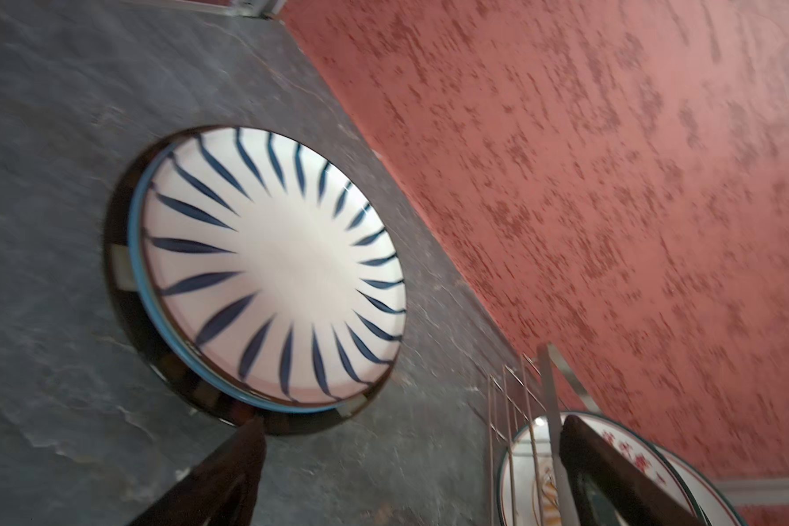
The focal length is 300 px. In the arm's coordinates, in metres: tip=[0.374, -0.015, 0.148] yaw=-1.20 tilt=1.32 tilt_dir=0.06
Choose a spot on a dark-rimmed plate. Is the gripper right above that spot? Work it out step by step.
Dark-rimmed plate: pixel (129, 321)
Going straight down, the gripper lands at: (214, 481)
Error right in the image ≈ -0.072 m
Error up in the image ≈ 0.050 m
Image right, in the arm's axes = (cos(yaw), sin(yaw)) = (cos(-1.20), sin(-1.20)) = (0.362, -0.932)
Image up, in the arm's axes = (-sin(yaw), cos(yaw)) = (0.932, 0.362)
Move = error right × image right + error up × image up = -0.072 × (0.362, -0.932) + 0.050 × (0.932, 0.362) = (0.021, 0.085) m
Target = tip + move = (0.374, -0.015) + (0.021, 0.085) = (0.395, 0.070) m
Distance to move = √(0.021² + 0.085²) = 0.088 m
Lined up (within 0.02 m)? 0.088 ≥ 0.02, so no
